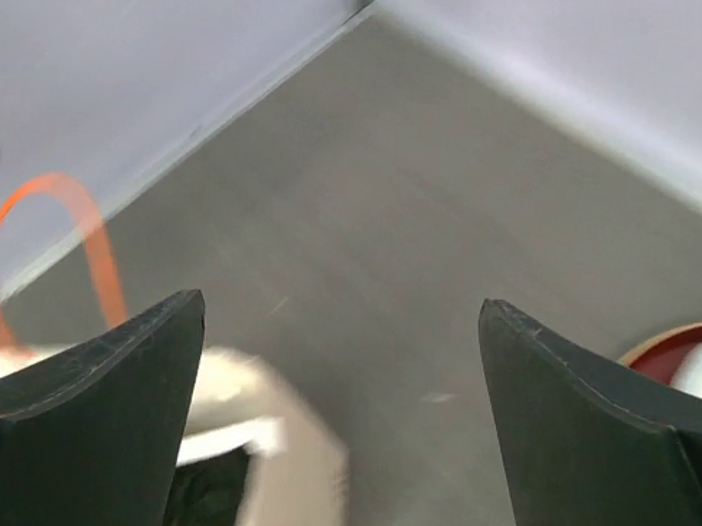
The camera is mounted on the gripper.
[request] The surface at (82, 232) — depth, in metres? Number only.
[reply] 0.681
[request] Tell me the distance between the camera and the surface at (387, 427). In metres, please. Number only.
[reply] 0.522
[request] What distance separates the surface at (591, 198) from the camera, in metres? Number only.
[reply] 0.593
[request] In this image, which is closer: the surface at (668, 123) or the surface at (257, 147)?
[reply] surface at (668, 123)
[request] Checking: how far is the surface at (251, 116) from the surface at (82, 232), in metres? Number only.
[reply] 0.253
